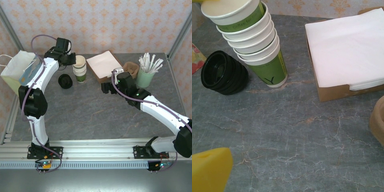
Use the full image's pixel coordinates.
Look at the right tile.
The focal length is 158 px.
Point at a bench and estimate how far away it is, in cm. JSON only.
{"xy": [300, 133], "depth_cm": 32.0}
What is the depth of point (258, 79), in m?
0.41
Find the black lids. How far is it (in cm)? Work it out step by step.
Position in the image: (224, 72)
Edges: (216, 91), (233, 58)
Apparent span = √((233 - 216)² + (91 - 58)²) = 37 px
True span ≈ 8.6 cm
Distance from the camera = focal length × true span / apparent span = 158 × 8.6 / 37 = 36.7 cm
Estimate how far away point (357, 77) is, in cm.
31.0
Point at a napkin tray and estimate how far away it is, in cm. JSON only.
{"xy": [360, 44], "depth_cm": 35.1}
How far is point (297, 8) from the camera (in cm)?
52.1
